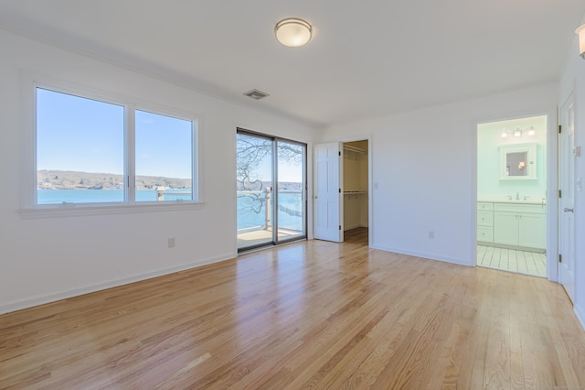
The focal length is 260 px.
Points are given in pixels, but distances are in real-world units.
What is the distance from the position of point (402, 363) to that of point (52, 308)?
2996 mm

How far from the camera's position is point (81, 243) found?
2650 mm

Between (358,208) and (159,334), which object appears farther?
(358,208)

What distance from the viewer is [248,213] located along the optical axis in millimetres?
4539

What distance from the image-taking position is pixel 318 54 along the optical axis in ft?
8.45

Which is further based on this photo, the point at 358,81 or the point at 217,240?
the point at 217,240

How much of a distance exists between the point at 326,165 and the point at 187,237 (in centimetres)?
312

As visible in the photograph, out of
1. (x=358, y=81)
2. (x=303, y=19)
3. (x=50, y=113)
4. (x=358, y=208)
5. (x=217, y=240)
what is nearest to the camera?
(x=303, y=19)

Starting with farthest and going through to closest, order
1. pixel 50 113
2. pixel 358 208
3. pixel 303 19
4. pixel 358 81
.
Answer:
pixel 358 208
pixel 358 81
pixel 50 113
pixel 303 19

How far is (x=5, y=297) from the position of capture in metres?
2.26

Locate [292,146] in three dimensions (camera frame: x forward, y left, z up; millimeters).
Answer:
(5262, 9, 987)

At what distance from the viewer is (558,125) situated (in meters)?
3.09

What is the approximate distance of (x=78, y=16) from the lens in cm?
207

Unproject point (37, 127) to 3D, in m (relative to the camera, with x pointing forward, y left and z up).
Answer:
(2.44, 2.43, 0.64)

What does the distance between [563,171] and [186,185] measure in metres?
4.60

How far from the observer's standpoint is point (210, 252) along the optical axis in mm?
3791

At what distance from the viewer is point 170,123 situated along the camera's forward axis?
3.43 metres

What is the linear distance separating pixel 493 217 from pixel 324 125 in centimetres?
364

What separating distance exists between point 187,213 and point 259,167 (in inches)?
62.6

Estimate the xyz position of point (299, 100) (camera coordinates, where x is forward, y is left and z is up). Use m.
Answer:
(3.92, -0.11, 1.45)

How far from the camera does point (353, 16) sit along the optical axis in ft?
6.63

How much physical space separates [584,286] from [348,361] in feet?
6.69

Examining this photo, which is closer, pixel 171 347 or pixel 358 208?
pixel 171 347
